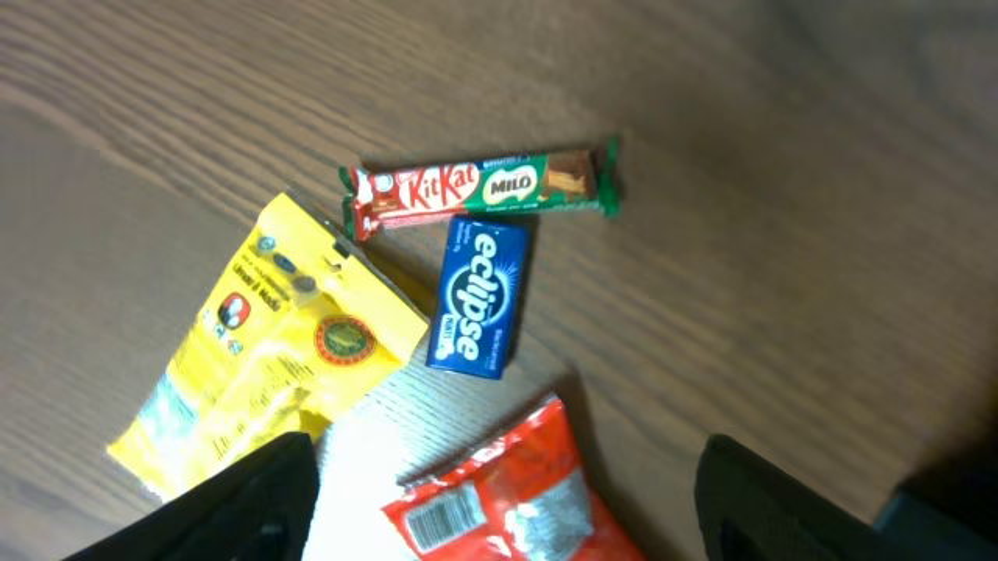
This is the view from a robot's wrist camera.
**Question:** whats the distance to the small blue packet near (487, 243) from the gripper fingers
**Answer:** That's about 164 mm.

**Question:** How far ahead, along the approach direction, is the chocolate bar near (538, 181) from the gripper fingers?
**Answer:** Still 174 mm.

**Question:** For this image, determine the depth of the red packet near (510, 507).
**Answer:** Somewhere near 237 mm.

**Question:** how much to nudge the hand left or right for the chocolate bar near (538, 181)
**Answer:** Probably 18 mm right.

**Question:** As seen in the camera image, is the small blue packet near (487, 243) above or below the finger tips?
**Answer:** The small blue packet near (487, 243) appears above the finger tips in the camera image.

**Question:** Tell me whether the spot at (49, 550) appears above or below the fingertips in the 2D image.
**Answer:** The spot at (49, 550) appears below the fingertips in the 2D image.

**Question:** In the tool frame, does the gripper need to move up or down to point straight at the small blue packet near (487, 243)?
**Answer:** Go down.

